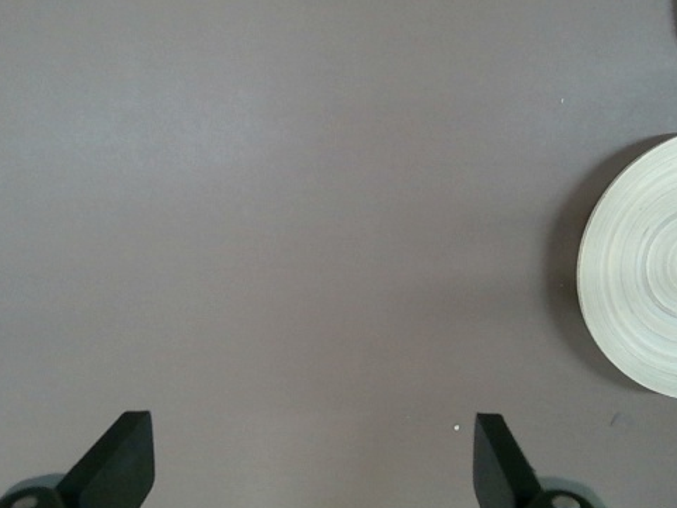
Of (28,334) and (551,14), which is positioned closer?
(551,14)

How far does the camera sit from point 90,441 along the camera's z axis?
66.1 centimetres

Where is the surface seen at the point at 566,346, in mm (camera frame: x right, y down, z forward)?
(264, 107, 629)

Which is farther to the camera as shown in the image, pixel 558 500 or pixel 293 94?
pixel 293 94

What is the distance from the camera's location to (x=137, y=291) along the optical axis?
630 millimetres

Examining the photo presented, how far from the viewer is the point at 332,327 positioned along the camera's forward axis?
2.069ft

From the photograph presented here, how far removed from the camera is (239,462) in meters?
0.660

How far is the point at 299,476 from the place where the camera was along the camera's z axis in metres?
0.662

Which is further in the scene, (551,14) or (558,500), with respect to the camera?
(551,14)

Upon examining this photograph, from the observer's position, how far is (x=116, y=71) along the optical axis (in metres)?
0.591

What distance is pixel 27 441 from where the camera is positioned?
0.662 meters

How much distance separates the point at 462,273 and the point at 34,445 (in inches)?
21.59

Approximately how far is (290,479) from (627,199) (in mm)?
499

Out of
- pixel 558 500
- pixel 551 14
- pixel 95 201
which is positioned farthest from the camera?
pixel 95 201

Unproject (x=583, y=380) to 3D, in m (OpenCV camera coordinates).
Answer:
(0.287, 0.148, 0.635)

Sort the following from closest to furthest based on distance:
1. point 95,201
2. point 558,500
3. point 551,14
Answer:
1. point 558,500
2. point 551,14
3. point 95,201

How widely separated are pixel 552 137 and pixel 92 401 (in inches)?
24.05

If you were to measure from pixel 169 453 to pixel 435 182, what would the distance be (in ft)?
1.471

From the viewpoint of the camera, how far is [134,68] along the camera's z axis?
590mm

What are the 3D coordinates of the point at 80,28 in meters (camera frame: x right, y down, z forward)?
(-0.279, -0.244, 0.585)

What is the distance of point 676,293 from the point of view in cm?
59.9

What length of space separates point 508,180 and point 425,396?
0.266 metres

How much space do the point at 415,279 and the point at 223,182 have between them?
0.794 feet
